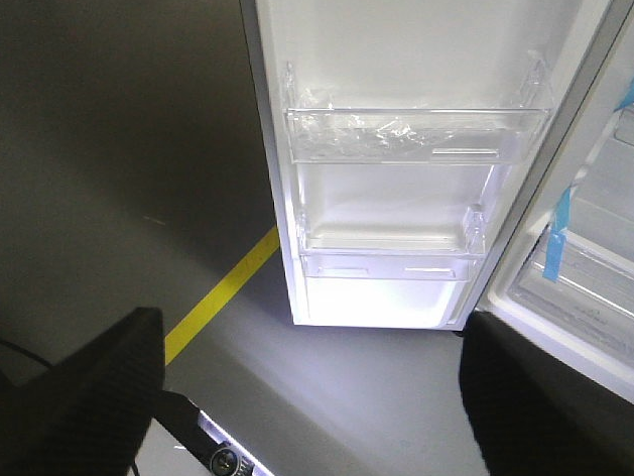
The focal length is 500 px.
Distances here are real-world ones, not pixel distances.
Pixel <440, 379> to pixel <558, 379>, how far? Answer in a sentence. As the crow flies, pixel <440, 379> to pixel <558, 379> is 108.5 centimetres.
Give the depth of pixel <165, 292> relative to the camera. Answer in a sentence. The distance between the camera and pixel <165, 292> comes out to 125.1 centimetres.
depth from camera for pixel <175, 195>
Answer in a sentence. The picture puts pixel <175, 195> at a depth of 142.9 centimetres.
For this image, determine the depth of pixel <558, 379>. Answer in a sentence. In this image, the depth of pixel <558, 379> is roughly 8.9 centimetres.
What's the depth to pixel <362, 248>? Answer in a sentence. The camera depth at pixel <362, 248> is 79.4 centimetres.
